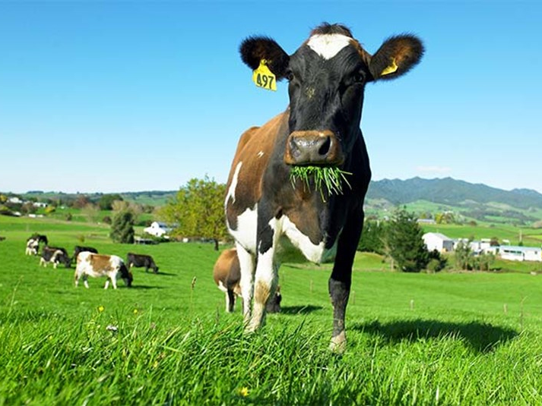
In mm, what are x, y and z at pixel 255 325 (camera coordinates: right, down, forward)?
(-170, 1386, 6027)

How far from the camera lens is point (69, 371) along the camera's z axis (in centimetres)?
277

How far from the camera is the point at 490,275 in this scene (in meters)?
75.8

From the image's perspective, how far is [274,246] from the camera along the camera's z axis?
242 inches

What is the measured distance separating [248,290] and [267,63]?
9.59ft

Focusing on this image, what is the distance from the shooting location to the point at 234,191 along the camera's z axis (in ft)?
25.3

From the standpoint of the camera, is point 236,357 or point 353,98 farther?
point 353,98

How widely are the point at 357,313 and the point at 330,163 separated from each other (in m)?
14.2

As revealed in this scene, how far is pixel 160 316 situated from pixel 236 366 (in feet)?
6.27

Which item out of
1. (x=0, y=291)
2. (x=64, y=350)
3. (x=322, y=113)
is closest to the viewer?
(x=64, y=350)

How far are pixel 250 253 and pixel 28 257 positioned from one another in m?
44.8

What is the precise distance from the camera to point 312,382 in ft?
10.1

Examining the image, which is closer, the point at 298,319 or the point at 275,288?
the point at 275,288

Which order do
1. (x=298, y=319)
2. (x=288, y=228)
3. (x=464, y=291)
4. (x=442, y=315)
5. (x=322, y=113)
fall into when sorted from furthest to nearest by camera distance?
(x=464, y=291), (x=442, y=315), (x=298, y=319), (x=288, y=228), (x=322, y=113)

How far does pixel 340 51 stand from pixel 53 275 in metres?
34.4

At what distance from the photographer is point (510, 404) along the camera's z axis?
351cm

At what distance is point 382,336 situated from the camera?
21.8 ft

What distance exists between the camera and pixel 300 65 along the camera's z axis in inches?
223

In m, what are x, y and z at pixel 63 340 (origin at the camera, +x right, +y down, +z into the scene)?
(-1.24, 0.82, 3.23)

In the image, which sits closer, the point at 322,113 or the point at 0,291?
the point at 322,113

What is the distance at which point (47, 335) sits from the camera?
331cm

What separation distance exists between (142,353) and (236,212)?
436 centimetres

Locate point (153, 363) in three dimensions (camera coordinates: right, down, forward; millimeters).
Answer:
(-659, 905, 3024)
